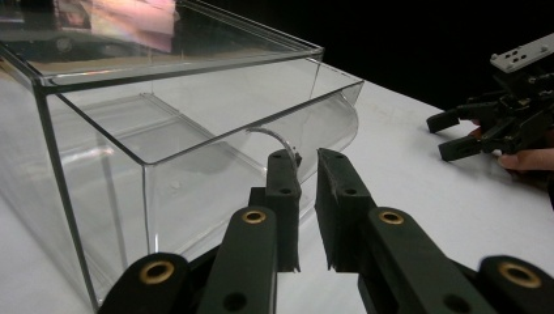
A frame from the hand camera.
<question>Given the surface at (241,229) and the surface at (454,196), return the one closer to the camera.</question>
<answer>surface at (241,229)</answer>
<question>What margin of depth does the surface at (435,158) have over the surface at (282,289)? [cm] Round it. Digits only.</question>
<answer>19</answer>
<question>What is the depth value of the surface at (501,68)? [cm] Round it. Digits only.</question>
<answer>31</answer>
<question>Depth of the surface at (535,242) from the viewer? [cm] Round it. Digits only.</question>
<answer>25</answer>
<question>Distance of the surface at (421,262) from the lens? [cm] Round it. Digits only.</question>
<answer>6</answer>
